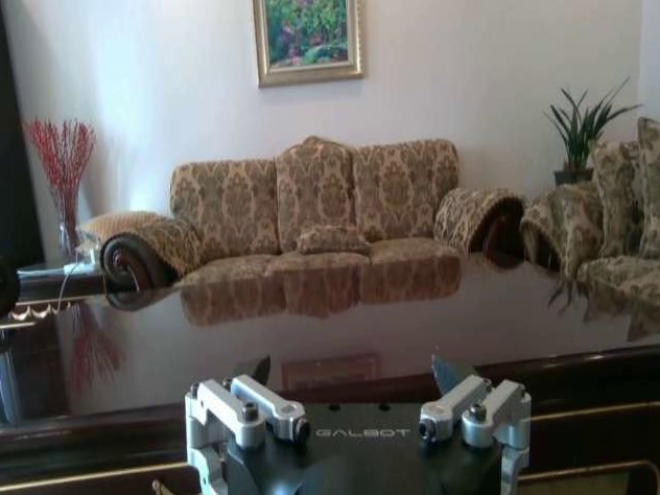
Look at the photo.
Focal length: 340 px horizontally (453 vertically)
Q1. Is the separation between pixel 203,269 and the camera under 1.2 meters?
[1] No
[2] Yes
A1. 1

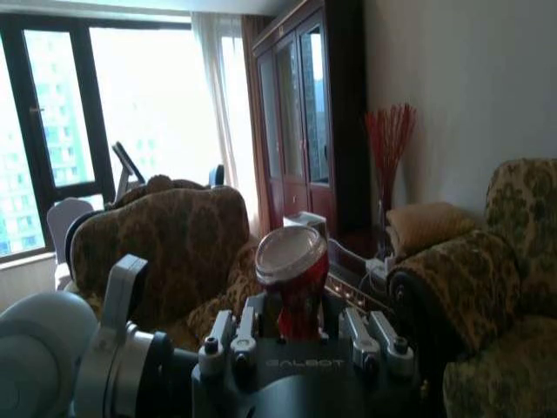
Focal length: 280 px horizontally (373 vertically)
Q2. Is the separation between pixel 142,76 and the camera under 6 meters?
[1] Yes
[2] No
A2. 1

